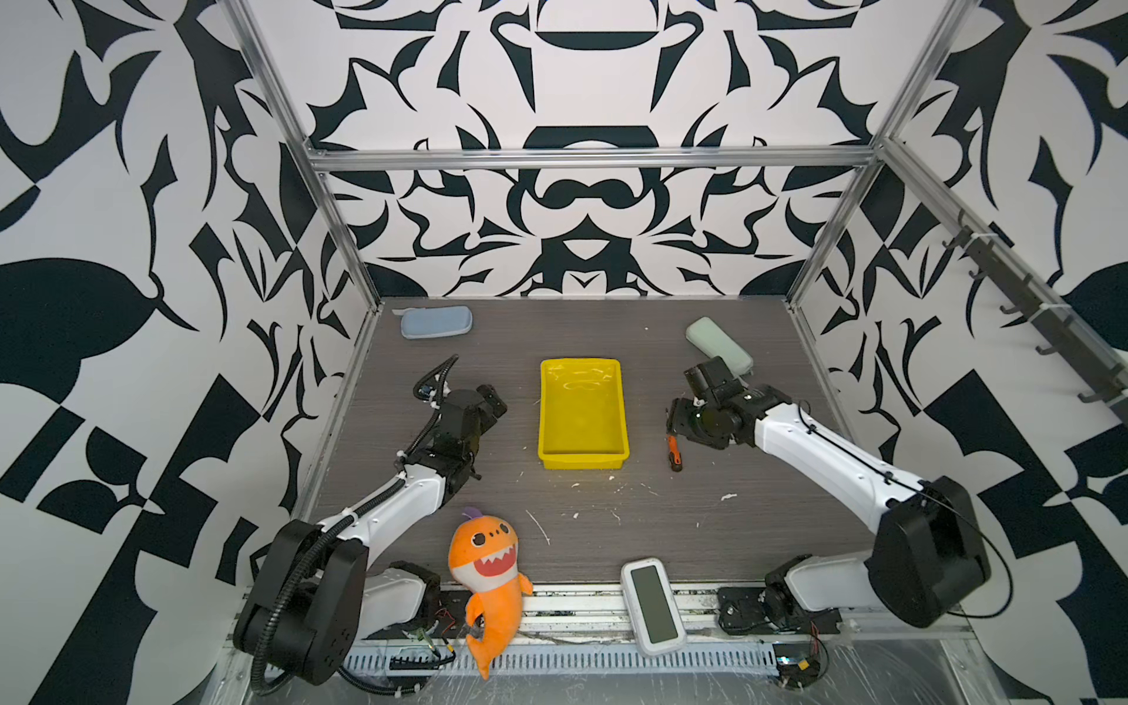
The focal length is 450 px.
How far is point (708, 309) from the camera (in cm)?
125.0
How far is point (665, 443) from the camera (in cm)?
95.8
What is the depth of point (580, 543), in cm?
83.0
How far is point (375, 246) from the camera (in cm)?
114.4
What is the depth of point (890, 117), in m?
0.89
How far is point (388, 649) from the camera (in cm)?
72.5
